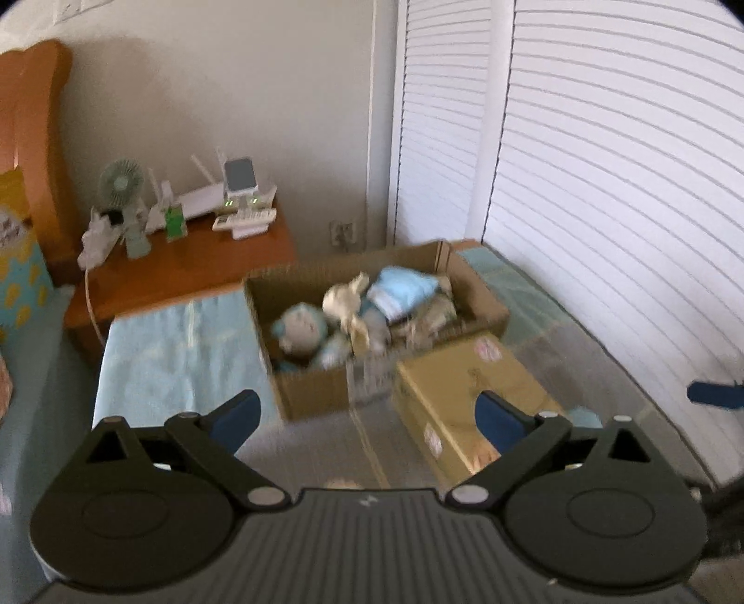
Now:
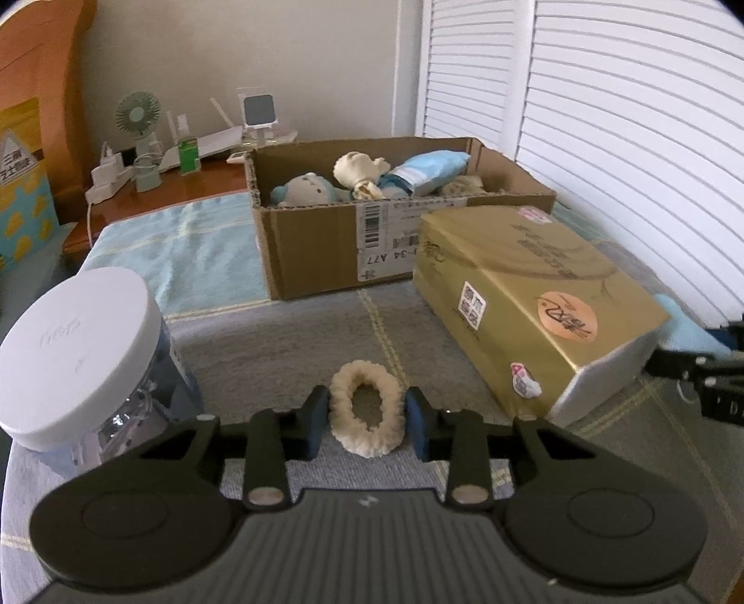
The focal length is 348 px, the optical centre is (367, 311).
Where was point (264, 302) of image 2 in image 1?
[278, 426]
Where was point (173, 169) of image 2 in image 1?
[159, 231]
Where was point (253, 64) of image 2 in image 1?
[230, 119]
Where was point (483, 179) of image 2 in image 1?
[452, 282]
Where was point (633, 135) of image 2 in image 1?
[594, 222]
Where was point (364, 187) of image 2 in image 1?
[349, 323]
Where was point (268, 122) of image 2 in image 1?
[249, 187]
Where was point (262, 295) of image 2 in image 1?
[275, 416]
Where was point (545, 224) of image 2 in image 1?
[495, 361]
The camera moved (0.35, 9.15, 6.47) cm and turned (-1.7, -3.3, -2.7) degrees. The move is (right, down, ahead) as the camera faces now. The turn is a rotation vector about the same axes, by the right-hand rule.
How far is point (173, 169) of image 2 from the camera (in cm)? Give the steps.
Match in image 1: (159, 231)
Lens distortion: too large to triangulate
Depth ≈ 64.7 cm
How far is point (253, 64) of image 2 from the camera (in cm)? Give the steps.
Match in image 1: (230, 119)
Lens distortion: too large to triangulate
Depth ≈ 66.3 cm
